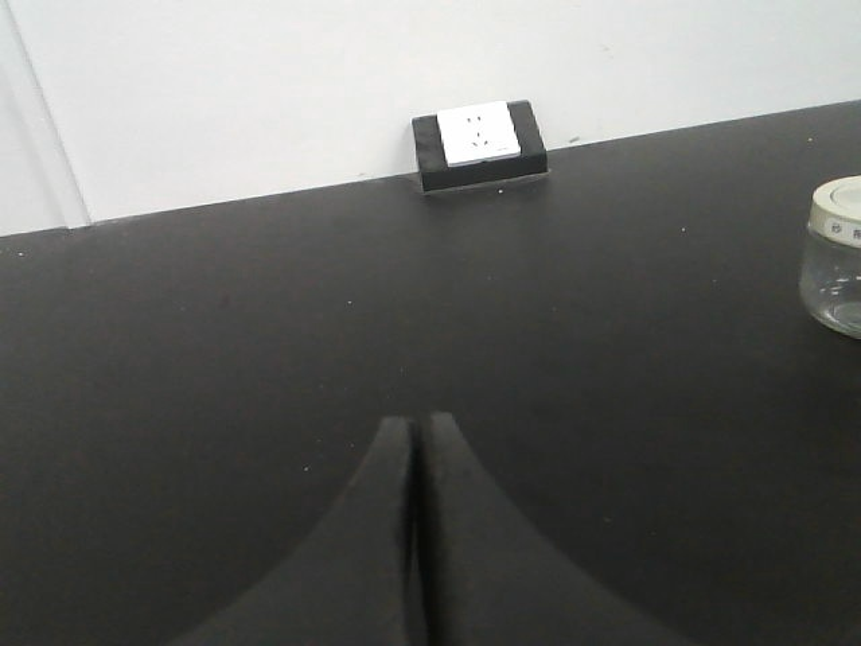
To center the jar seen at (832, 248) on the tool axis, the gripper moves 9 inches right and 2 inches down.
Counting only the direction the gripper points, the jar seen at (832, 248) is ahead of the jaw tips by 10 inches.
